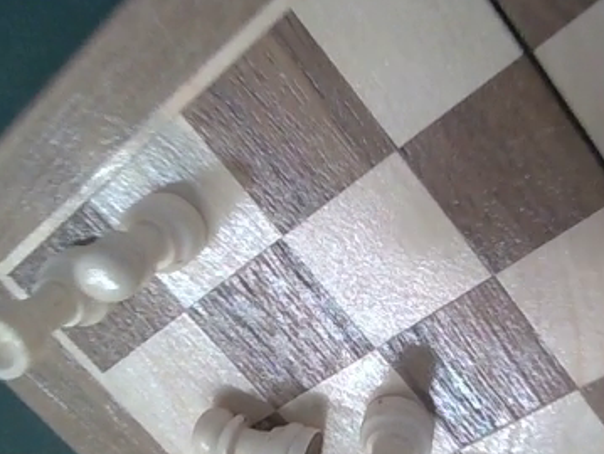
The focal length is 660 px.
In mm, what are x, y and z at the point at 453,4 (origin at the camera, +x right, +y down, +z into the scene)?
(25, -37, 111)

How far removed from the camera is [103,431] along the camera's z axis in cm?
16.6

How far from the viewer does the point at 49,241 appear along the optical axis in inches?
5.95

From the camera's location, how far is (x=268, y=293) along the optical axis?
0.459 ft

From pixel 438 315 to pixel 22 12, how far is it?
0.116 meters

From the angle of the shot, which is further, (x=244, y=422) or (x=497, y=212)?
(x=244, y=422)

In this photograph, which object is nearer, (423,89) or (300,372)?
(423,89)

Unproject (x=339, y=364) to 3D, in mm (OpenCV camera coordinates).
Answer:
(8, 30, 141)

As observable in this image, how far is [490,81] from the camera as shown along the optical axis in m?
0.113

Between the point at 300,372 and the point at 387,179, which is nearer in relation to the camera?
the point at 387,179

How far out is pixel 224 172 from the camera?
133mm

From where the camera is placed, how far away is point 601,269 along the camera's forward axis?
0.118m

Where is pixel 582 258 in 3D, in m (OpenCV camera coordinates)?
(0.052, 0.006, 0.118)

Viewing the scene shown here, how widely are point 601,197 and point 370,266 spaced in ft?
0.149

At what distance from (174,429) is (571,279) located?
0.099 m

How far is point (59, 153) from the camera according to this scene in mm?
143

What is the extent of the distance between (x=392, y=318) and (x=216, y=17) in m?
0.066

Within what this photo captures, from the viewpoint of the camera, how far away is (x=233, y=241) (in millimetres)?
138

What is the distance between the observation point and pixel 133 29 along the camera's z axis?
0.423ft

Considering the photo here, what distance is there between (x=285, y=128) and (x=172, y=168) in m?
0.025

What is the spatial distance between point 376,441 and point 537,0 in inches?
3.46
